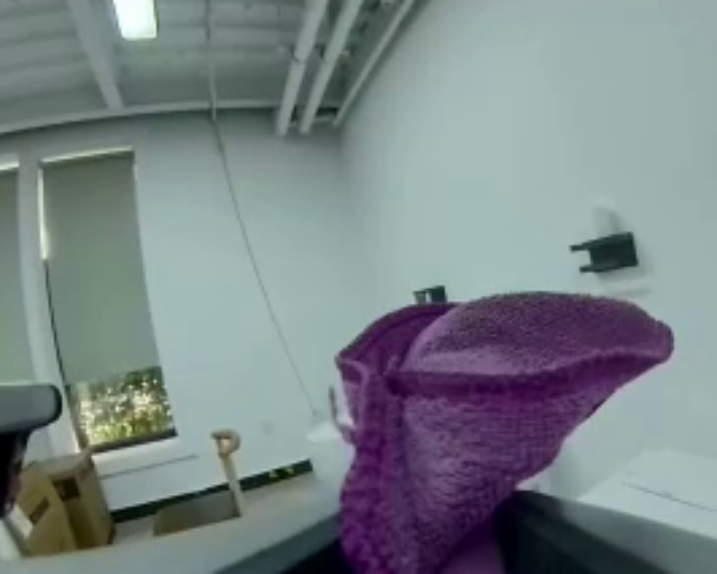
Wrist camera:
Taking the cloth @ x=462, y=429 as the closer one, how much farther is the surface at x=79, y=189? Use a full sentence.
The depth offset of the surface at x=79, y=189 relative to the cloth @ x=462, y=429 is 2.61m.

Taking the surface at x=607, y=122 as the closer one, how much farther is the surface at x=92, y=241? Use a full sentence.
The depth offset of the surface at x=92, y=241 relative to the surface at x=607, y=122 is 1.73m.

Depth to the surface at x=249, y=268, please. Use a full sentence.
Along the camera's viewing axis, the surface at x=249, y=268 is 2.89m out.

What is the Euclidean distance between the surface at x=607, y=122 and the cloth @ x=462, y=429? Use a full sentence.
The real-world distance between the surface at x=607, y=122 and the cloth @ x=462, y=429 is approximately 1.20m.

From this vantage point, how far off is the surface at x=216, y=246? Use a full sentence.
In camera coordinates, the surface at x=216, y=246 has a depth of 2.85m.

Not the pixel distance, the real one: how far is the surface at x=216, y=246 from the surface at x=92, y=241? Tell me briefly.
Straight-line distance, the surface at x=216, y=246 to the surface at x=92, y=241: 0.87m.

